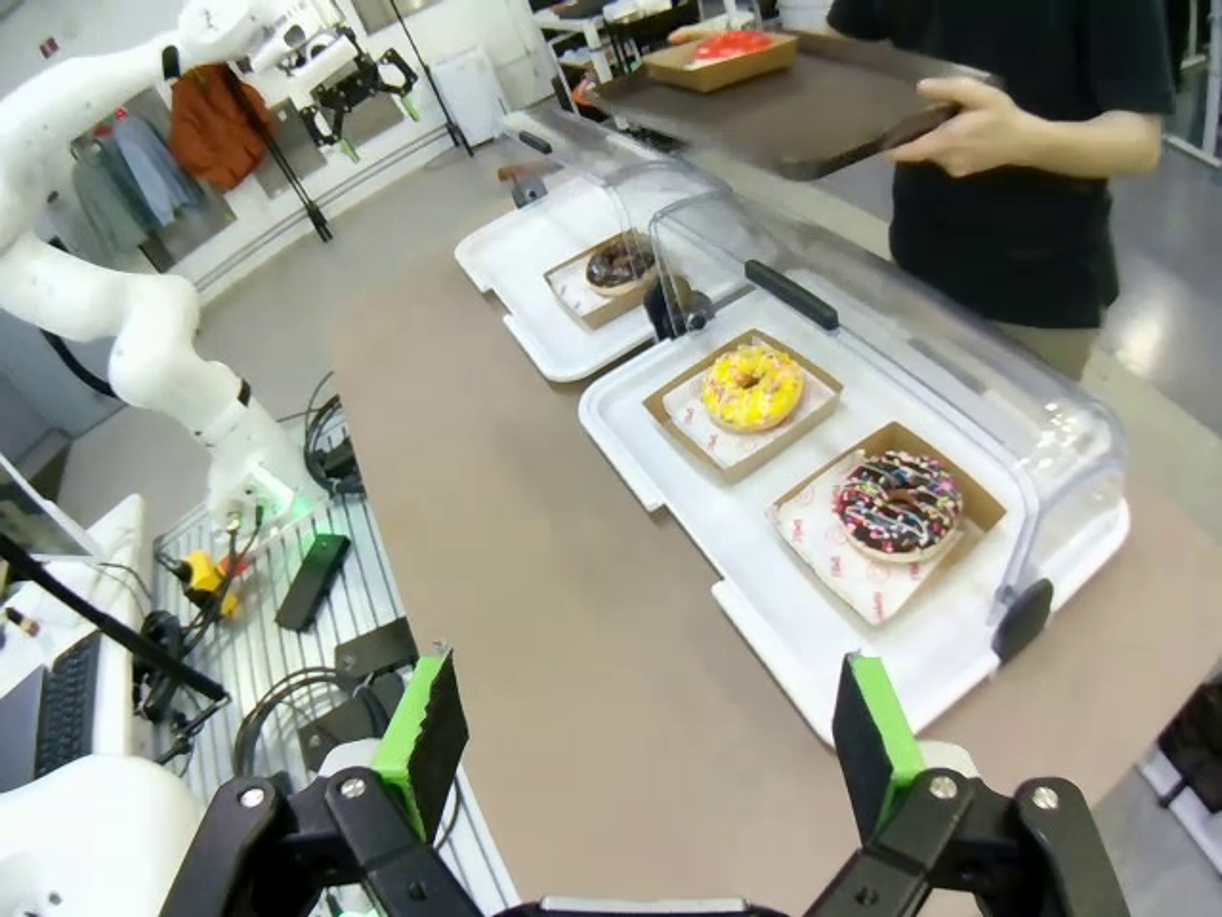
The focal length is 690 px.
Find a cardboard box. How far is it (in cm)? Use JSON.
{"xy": [791, 430], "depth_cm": 59.1}
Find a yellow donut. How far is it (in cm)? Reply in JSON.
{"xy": [753, 383], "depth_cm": 63.6}
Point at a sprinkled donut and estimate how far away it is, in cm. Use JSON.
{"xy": [898, 501], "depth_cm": 48.9}
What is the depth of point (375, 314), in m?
1.032
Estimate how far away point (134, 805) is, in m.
0.308
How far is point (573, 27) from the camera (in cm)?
286.2
